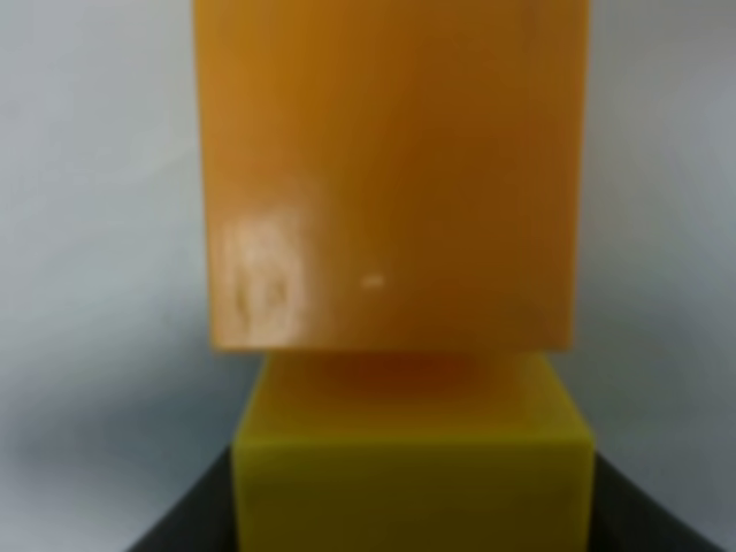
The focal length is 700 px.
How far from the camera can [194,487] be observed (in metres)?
0.109

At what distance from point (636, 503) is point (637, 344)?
35 millimetres

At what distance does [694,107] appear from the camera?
0.123m

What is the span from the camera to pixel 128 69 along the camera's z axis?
0.413 feet

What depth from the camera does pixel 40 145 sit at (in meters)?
0.128

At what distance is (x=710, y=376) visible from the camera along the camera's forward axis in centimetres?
13.1

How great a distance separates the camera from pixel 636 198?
0.413 feet

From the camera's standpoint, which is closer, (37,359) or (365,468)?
(365,468)

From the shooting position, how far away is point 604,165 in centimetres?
12.5

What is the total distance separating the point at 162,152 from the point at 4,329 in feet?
0.150

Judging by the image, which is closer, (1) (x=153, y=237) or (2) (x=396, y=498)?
(2) (x=396, y=498)

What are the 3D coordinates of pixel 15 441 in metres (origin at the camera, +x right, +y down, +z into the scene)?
(-0.069, 0.032, 0.137)

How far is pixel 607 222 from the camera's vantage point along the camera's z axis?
12.7 centimetres

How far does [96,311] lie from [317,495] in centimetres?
6.1

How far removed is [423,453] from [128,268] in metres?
0.068

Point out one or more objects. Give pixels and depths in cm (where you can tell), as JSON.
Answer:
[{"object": "small plain yellow cube", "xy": [414, 472], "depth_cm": 9.6}, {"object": "small plain orange cube", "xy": [392, 174]}]

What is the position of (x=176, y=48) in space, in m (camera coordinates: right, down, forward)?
(-0.034, -0.040, 0.124)
